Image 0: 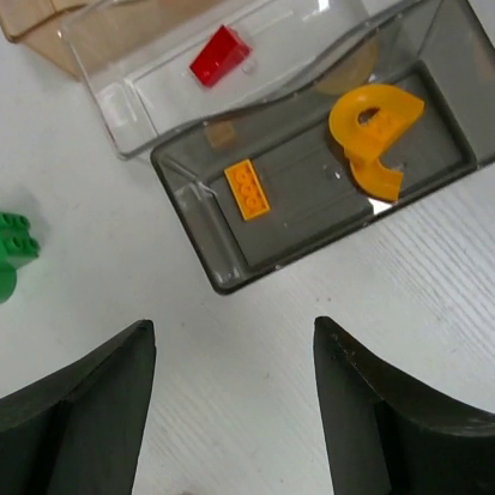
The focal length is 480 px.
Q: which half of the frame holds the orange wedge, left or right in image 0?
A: Right
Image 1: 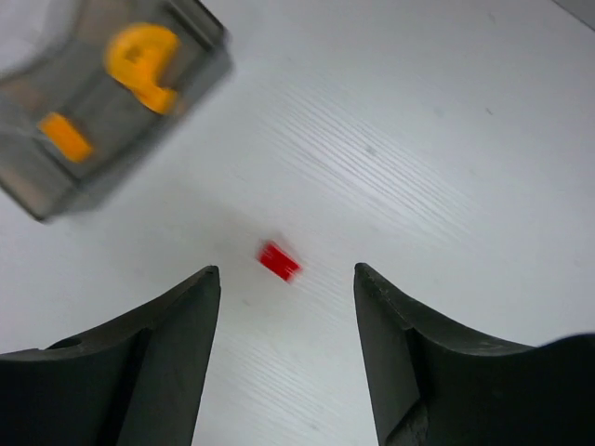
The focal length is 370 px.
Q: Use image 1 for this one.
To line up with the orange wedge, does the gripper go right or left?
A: Left
